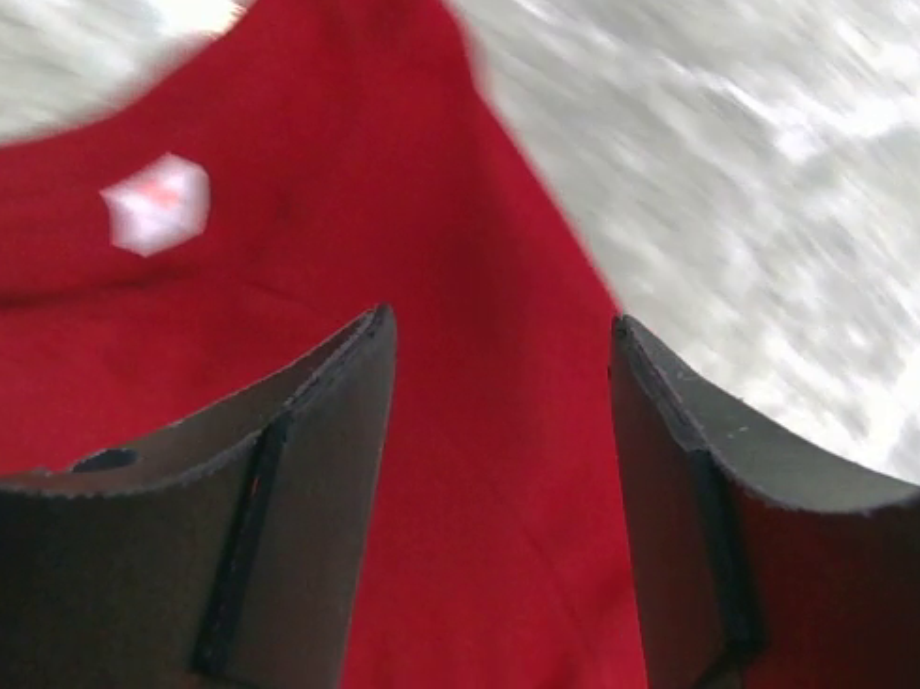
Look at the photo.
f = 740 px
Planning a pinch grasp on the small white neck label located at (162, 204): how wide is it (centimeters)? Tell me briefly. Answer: The width of the small white neck label located at (162, 204) is 3.3 cm.
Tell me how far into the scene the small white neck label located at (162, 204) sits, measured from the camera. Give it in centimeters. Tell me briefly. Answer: The depth of the small white neck label located at (162, 204) is 23.9 cm.
